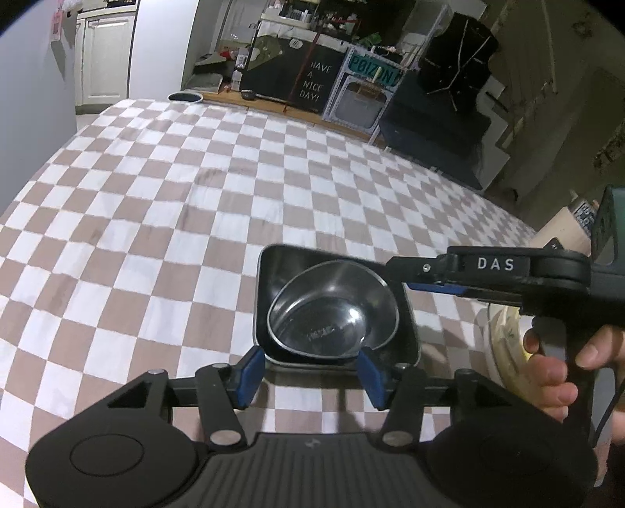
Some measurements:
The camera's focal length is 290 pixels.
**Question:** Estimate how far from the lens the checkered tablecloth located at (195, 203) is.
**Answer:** The camera is 12.0 inches from the checkered tablecloth located at (195, 203).

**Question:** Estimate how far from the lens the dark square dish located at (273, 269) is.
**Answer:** The camera is 9.2 inches from the dark square dish located at (273, 269).

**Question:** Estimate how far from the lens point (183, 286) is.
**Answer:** The camera is 9.6 inches from point (183, 286).

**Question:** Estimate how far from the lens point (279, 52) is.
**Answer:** The camera is 57.5 inches from point (279, 52).

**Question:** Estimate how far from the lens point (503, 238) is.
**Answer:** The camera is 21.7 inches from point (503, 238).

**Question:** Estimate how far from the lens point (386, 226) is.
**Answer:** The camera is 15.8 inches from point (386, 226).

